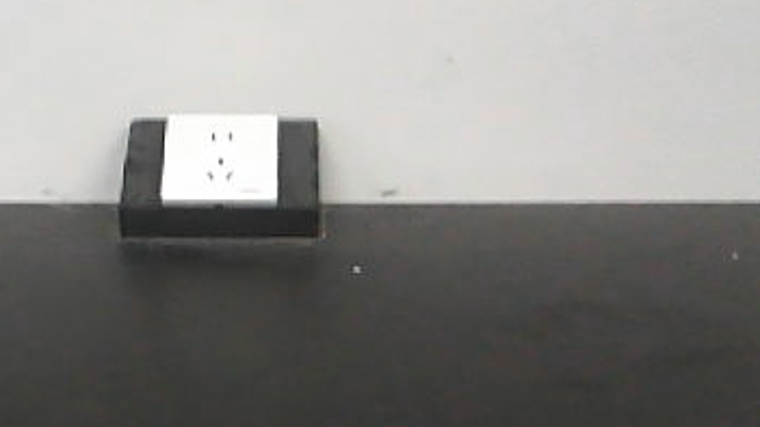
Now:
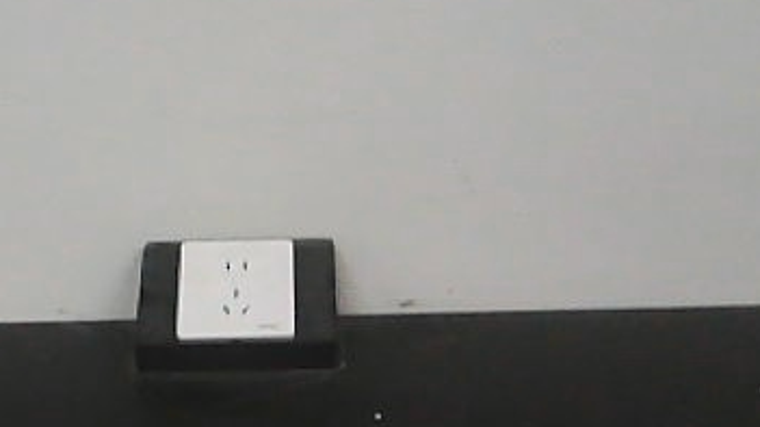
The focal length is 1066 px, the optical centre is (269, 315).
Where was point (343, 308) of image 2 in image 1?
[325, 191]
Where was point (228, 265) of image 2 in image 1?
[213, 136]
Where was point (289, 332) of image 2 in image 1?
[271, 198]
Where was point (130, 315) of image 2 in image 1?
[115, 191]
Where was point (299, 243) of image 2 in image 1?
[284, 121]
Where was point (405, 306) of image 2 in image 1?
[388, 195]
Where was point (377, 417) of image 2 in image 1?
[356, 269]
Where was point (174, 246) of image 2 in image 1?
[160, 121]
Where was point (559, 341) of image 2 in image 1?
[538, 221]
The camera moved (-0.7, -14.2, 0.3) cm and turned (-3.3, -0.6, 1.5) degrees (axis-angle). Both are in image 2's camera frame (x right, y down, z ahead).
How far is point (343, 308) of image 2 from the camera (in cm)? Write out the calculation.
Match in image 1: (325, 191)
Lens distortion: small
Corrected for the turn = (325, 191) rotated by (3.3, 0.6, -1.5) degrees = (333, 127)
Disparity in y = 127 - 308 = -181 px
Pixels from centre = 127 - 315 = -188 px
Depth = (focal length · move down - pixels from centre · move ahead) / disparity = (1066 · (-14.2) - (-188) · 0.3) / (-181) = (-15137.2 - (-56.4)) / (-181) = -15080.8 / (-181) = 83.3 cm
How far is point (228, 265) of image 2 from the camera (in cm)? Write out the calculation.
Match in image 1: (213, 136)
Lens distortion: small
Corrected for the turn = (213, 136) rotated by (3.3, 0.6, -1.5) degrees = (218, 74)
Disparity in y = 74 - 265 = -191 px
Pixels from centre = 74 - 315 = -241 px
Depth = (focal length · move down - pixels from centre · move ahead) / disparity = (1066 · (-14.2) - (-241) · 0.3) / (-191) = (-15137.2 - (-72.3)) / (-191) = -15064.9 / (-191) = 78.9 cm
